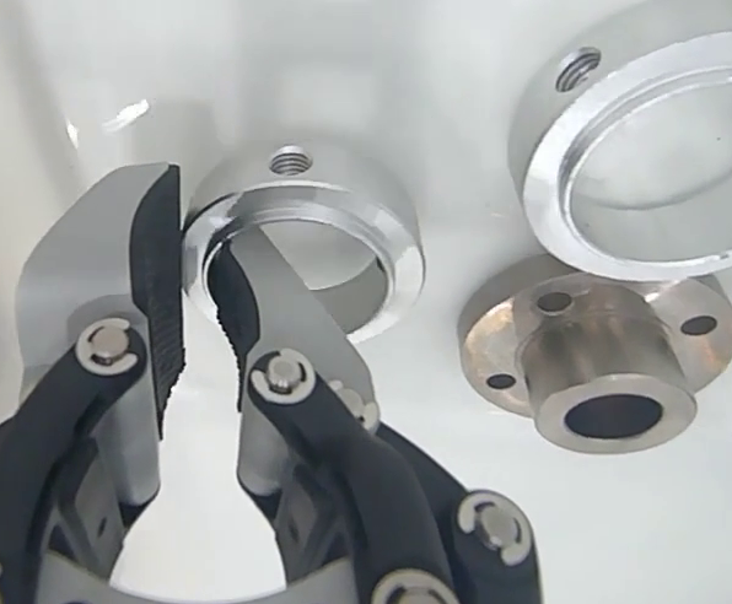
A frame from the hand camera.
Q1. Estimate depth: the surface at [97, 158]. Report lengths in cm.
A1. 11.7 centimeters from the camera.

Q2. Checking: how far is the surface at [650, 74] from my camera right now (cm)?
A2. I'd estimate 9.8 centimeters.

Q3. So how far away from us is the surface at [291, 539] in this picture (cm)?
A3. Roughly 8.9 centimeters.

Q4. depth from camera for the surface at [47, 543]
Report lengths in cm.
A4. The camera is 6.5 centimeters from the surface at [47, 543].

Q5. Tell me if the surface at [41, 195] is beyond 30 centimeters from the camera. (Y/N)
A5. N.

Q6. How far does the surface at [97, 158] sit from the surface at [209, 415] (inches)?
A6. I get 4.0 inches.

